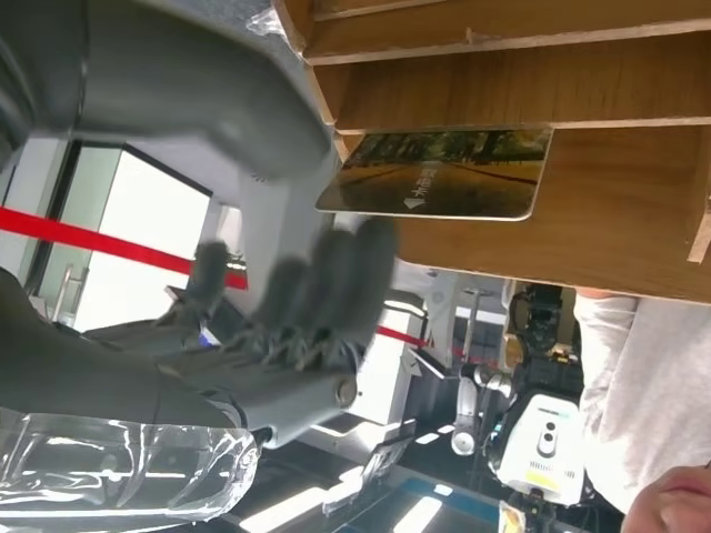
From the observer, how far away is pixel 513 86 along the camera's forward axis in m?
0.14

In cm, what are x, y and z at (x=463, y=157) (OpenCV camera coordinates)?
(2.9, -3.0, 13.6)

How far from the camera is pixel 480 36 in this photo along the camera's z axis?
0.12 metres

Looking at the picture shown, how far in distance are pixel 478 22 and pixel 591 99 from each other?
36 mm

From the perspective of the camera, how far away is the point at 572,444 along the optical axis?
1.86 meters

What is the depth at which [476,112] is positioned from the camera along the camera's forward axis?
0.466ft

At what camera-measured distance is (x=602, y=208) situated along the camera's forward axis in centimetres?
16.9

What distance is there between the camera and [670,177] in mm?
163

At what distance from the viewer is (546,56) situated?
138 millimetres

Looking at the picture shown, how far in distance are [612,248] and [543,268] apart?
2.2cm

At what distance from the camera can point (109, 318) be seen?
3.28 meters

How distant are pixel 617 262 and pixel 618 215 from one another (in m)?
0.02

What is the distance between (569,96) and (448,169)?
3.7cm

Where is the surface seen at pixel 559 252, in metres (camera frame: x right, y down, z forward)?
(0.069, -0.005, 0.170)

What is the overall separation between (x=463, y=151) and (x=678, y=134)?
81 millimetres

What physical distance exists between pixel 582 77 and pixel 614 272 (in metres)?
0.06

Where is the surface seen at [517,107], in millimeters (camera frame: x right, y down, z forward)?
(44, -44, 137)

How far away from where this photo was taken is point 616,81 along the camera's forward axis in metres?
0.13
